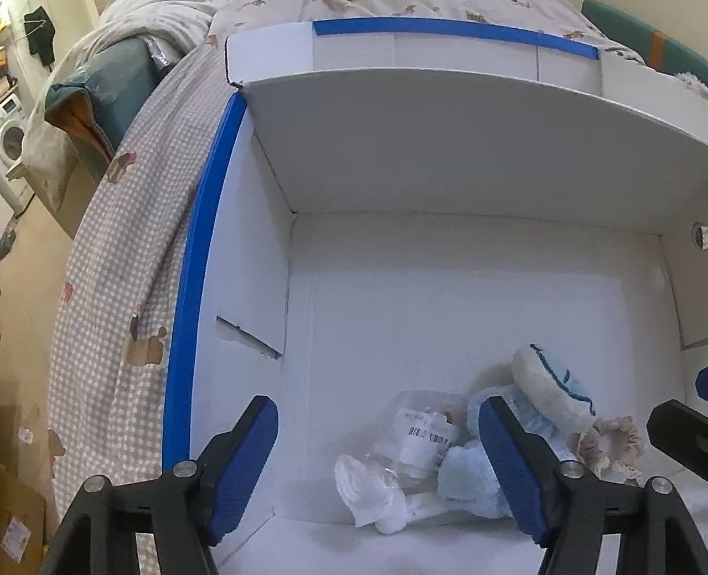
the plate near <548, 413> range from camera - Not in frame
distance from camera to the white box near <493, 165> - 19 centimetres
